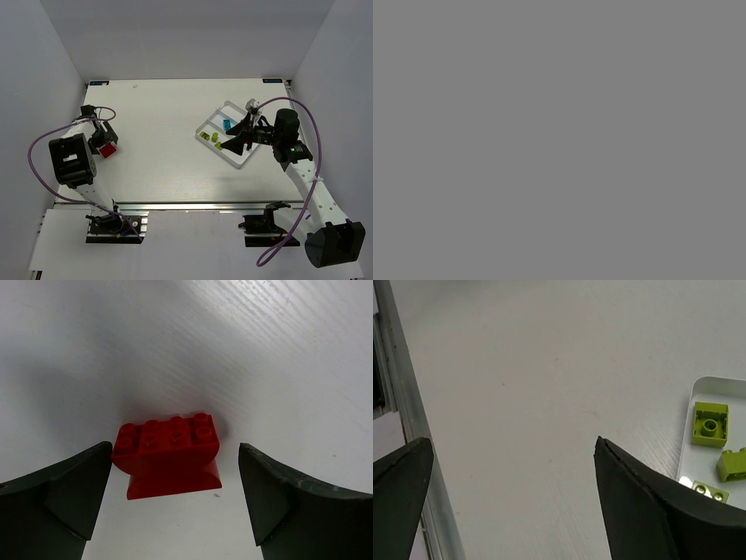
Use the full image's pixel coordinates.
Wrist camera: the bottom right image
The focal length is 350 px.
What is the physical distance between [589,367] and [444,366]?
0.227m

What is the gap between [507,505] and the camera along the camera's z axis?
1.338 feet

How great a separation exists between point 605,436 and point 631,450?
1.31 inches

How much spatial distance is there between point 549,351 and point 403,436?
0.241 metres

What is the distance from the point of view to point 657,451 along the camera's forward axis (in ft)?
1.300

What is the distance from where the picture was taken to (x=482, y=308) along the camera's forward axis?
562 mm

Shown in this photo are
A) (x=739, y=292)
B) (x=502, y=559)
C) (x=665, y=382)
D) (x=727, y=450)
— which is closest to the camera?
(x=727, y=450)

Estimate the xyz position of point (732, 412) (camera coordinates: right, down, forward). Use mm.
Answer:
(186, -9, 394)

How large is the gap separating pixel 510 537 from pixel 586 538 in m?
0.085

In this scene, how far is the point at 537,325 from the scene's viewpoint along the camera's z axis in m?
0.516

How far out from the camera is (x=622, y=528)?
11.4 centimetres

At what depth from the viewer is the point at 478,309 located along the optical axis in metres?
0.563

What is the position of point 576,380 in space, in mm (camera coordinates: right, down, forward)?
(21, -52, 460)

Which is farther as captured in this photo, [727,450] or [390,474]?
[727,450]

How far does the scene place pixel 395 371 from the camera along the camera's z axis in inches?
21.65

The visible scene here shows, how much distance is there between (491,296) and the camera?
56.8cm

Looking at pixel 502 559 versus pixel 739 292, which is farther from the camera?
pixel 739 292
